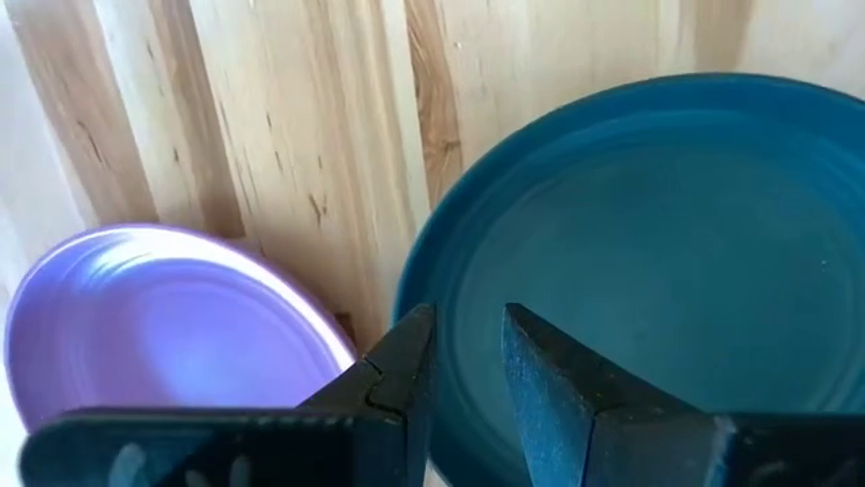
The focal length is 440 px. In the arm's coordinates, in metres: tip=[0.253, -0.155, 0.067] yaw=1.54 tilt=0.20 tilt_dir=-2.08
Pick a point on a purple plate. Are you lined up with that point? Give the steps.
Purple plate: pixel (162, 318)
Where the gripper would land: (491, 250)
Error right in the picture: about -0.167 m
Error up in the picture: about -0.044 m
Picture right, in the arm's axes = (cos(yaw), sin(yaw)) = (cos(1.54), sin(1.54)) = (0.031, 1.000)
Picture up, in the arm's axes = (-sin(yaw), cos(yaw)) = (-1.000, 0.031)
Move = error right * picture right + error up * picture up = -0.167 * (0.031, 1.000) + (-0.044) * (-1.000, 0.031) = (0.039, -0.168) m
Target = tip + move = (0.253, -0.155) + (0.039, -0.168) = (0.292, -0.323) m
Distance to move = sqrt(0.039^2 + (-0.168)^2) = 0.172 m
Lined up (within 0.02 m)? 0.172 >= 0.02, so no
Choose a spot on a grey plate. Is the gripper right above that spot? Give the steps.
Grey plate: pixel (649, 259)
Where the gripper would land: (491, 250)
Error right in the picture: about 0.061 m
Error up in the picture: about -0.002 m
Picture right, in the arm's axes = (cos(yaw), sin(yaw)) = (cos(1.54), sin(1.54)) = (0.031, 1.000)
Picture up, in the arm's axes = (-sin(yaw), cos(yaw)) = (-1.000, 0.031)
Move = error right * picture right + error up * picture up = 0.061 * (0.031, 1.000) + (-0.002) * (-1.000, 0.031) = (0.004, 0.061) m
Target = tip + move = (0.253, -0.155) + (0.004, 0.061) = (0.257, -0.094) m
Distance to move = sqrt(0.004^2 + 0.061^2) = 0.061 m
Lined up (within 0.02 m)? 0.061 >= 0.02, so no
